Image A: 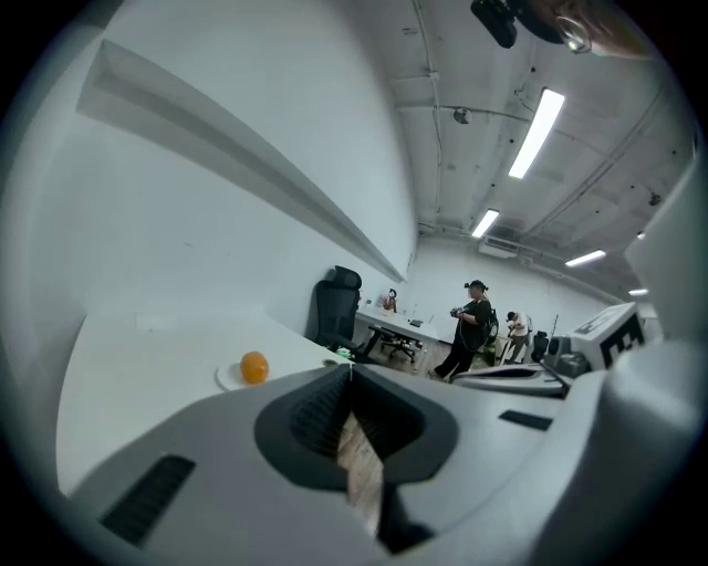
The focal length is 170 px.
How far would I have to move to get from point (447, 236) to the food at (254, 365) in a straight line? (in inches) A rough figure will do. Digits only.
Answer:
198
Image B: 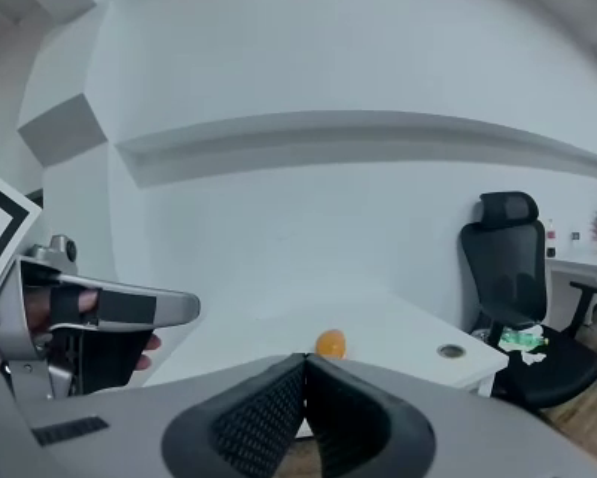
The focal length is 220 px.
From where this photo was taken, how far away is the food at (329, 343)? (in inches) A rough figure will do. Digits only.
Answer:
18
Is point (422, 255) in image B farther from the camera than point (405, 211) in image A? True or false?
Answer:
False.
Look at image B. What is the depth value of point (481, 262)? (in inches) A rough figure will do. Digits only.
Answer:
33
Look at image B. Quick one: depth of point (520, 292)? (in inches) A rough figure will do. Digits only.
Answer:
30
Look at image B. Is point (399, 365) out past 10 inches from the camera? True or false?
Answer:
True.
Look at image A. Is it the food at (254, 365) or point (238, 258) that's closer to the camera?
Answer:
food at (254, 365)
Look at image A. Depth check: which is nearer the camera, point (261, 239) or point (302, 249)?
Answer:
point (261, 239)
